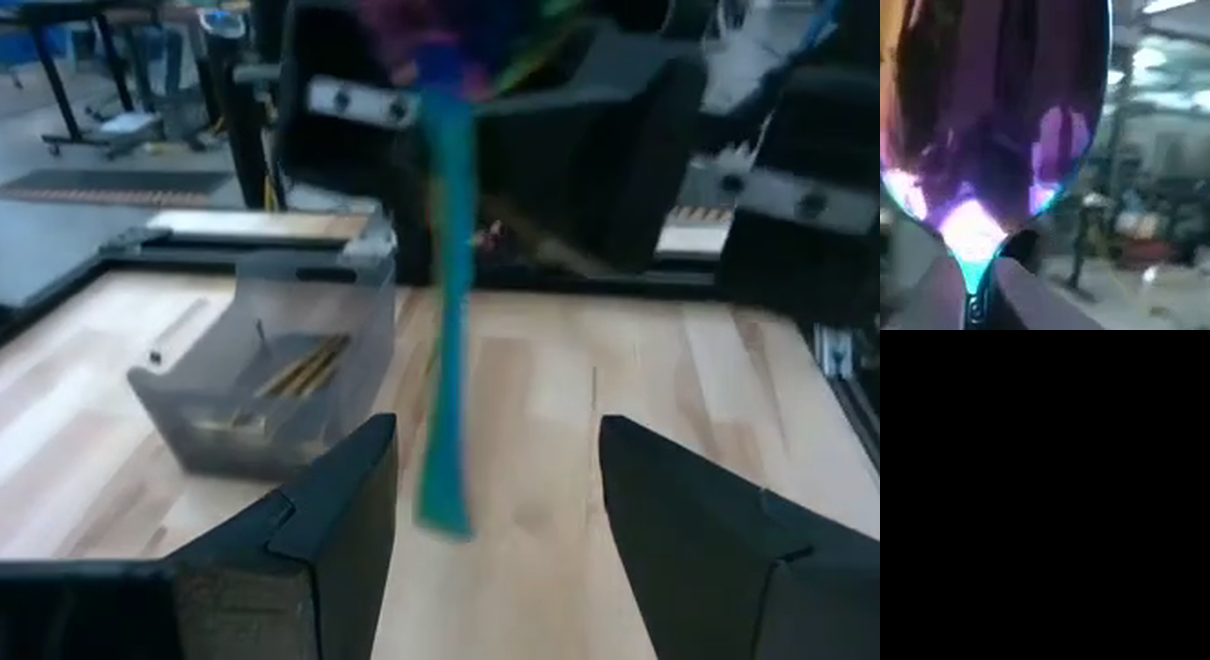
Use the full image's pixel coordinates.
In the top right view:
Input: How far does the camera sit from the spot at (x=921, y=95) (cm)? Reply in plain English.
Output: The distance from the camera to the spot at (x=921, y=95) is 10.8 cm.
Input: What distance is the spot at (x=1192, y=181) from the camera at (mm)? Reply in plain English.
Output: The camera is separated from the spot at (x=1192, y=181) by 5728 mm.
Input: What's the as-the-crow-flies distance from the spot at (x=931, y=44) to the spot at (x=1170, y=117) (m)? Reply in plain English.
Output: A straight line from the spot at (x=931, y=44) to the spot at (x=1170, y=117) would be 5.622 m long.
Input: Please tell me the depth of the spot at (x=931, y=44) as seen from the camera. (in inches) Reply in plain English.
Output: The distance between the lens and the spot at (x=931, y=44) is 4.2 in.
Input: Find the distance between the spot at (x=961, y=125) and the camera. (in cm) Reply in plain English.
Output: The distance from the camera to the spot at (x=961, y=125) is 10.8 cm.
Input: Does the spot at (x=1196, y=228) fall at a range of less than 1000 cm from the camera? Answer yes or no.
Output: Yes
